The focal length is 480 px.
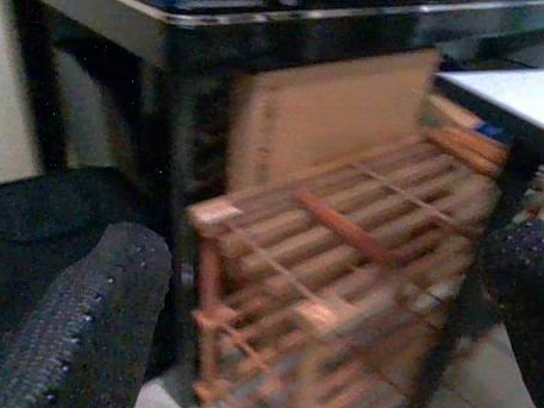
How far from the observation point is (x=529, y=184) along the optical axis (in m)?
0.367

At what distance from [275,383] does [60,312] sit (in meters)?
0.623

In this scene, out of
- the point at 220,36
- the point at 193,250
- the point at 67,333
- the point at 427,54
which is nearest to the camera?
the point at 67,333

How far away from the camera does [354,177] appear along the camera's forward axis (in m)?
0.749

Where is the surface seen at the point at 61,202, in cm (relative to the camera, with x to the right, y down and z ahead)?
(-42.3, -0.3, 100.1)

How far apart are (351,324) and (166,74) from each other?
1.159ft

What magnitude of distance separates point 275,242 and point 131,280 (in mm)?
536

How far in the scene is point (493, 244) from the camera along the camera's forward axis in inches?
3.77

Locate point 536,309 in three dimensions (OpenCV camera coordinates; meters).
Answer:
(0.045, 0.018, 0.081)

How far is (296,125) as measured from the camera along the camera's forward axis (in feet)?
2.451

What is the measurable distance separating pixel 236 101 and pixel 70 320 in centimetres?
59.9

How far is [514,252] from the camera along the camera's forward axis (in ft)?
0.289

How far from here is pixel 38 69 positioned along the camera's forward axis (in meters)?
1.096

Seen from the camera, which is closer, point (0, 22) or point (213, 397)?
point (213, 397)

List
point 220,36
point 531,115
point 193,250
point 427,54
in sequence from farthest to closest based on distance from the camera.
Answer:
point 427,54 > point 193,250 > point 220,36 > point 531,115

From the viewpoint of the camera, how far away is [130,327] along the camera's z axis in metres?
0.081

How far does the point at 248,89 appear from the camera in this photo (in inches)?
25.50

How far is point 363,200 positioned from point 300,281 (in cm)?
20.5

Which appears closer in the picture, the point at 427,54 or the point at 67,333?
the point at 67,333

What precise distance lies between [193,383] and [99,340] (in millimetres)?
848

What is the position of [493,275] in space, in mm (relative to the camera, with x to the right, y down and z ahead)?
(45, 14, 96)

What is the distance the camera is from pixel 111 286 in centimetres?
7.6

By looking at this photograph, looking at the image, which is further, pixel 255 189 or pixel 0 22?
pixel 0 22
